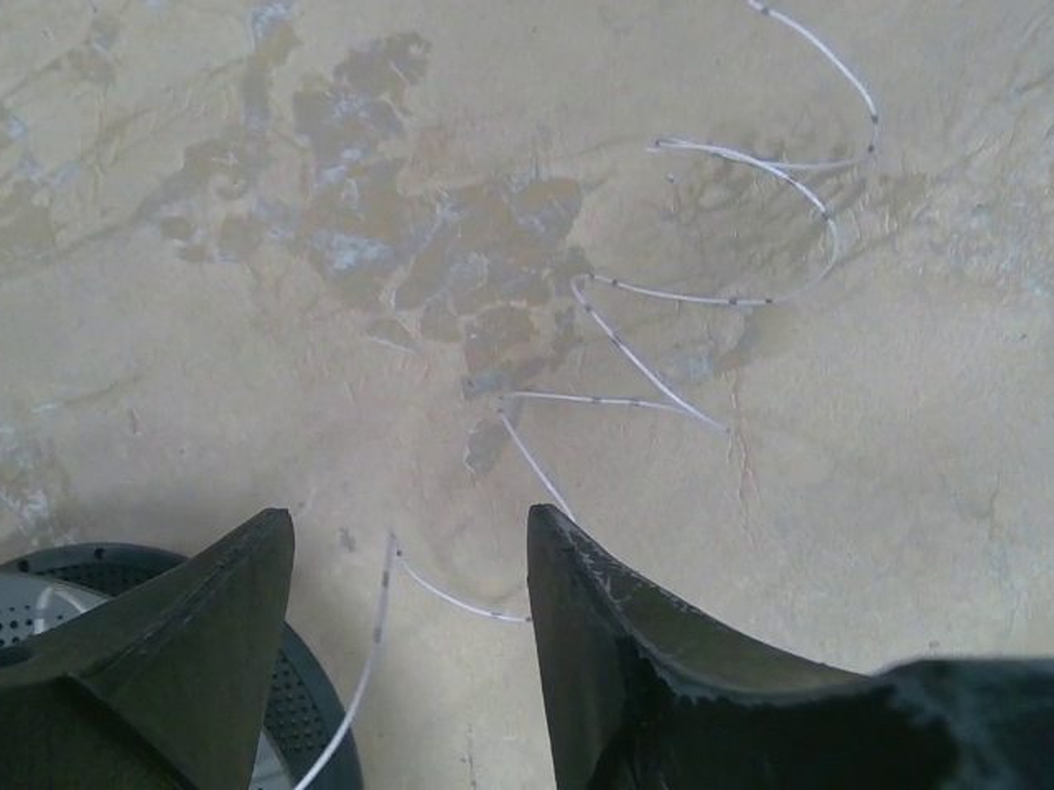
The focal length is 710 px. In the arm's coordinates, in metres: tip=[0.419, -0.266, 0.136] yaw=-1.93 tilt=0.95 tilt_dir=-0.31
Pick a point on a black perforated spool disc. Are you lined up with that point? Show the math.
Black perforated spool disc: pixel (104, 566)
Where the gripper would land if lowered vertically: (446, 507)
Gap right in the image ≈ -0.128 m
Gap up in the image ≈ -0.023 m
Image right, in the arm's axes = (cos(yaw), sin(yaw)) = (cos(-1.93), sin(-1.93)) = (-0.352, -0.936)
Image up, in the arm's axes = (-sin(yaw), cos(yaw)) = (0.936, -0.352)
Move = gap right · image right + gap up · image up = -0.128 · (-0.352, -0.936) + (-0.023) · (0.936, -0.352) = (0.024, 0.128) m
Goal = tip + move = (0.419, -0.266) + (0.024, 0.128) = (0.443, -0.138) m
Length of the move = √(0.024² + 0.128²) = 0.130 m
Lined up (within 0.02 m)? 0.130 ≥ 0.02, so no
